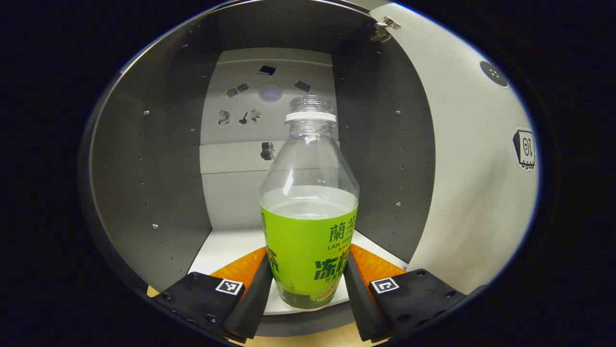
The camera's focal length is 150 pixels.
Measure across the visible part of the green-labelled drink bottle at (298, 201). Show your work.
True span: about 6.0 cm
Edges: (260, 200), (358, 204)
Span in the image = sqrt((358 - 260)^2 + (204 - 200)^2) = 98 px
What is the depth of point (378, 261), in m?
0.091
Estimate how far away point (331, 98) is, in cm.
40.3
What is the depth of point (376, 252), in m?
0.229
